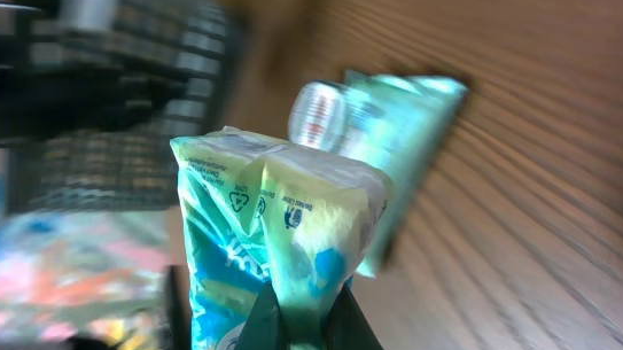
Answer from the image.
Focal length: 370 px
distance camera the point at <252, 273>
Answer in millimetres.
101 millimetres

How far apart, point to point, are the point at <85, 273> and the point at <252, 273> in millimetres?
1189 millimetres

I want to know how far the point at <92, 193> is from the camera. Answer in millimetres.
555 millimetres

